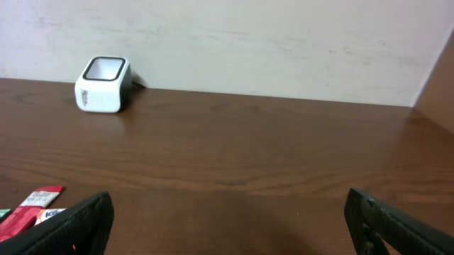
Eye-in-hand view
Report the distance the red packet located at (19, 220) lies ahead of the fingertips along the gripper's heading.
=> Approximately 11.0cm.
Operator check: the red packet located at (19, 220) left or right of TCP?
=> Left, I think.
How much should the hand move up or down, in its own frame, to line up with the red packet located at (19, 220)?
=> Move the gripper 12.5cm down.
